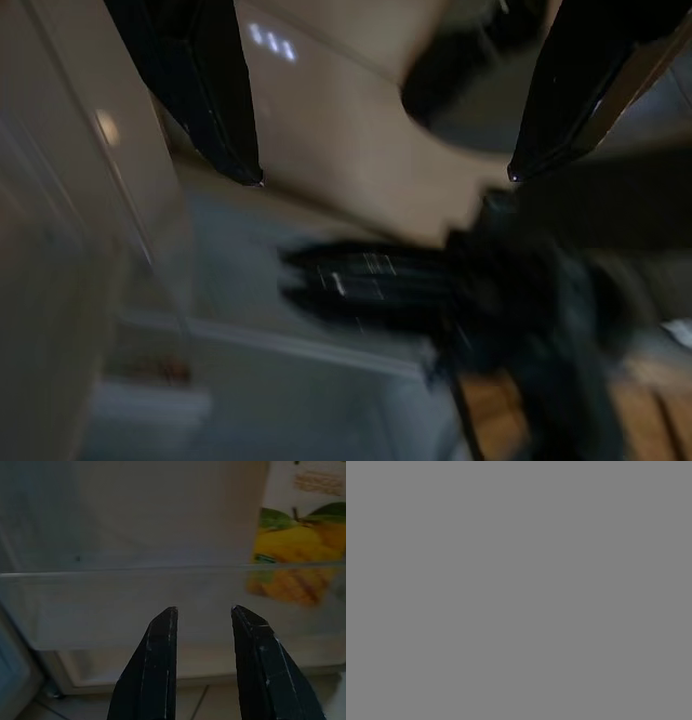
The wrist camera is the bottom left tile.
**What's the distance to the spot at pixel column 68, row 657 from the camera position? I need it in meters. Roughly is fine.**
The spot at pixel column 68, row 657 sits about 0.50 meters away.

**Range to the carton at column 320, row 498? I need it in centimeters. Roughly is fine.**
Looks like 23 centimeters.

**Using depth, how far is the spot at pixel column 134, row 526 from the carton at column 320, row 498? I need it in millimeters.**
Estimated: 177 millimeters.

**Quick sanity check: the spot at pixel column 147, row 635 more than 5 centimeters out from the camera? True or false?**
true

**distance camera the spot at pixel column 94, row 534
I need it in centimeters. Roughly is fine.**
Somewhere near 34 centimeters.

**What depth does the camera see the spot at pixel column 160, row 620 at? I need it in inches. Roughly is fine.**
Approximately 4 inches.

